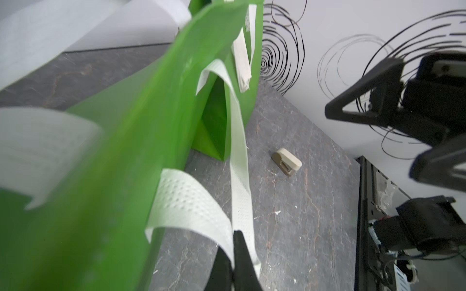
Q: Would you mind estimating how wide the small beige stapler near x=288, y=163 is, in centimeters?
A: 4.2 centimeters
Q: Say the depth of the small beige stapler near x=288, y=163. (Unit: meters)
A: 0.382 meters
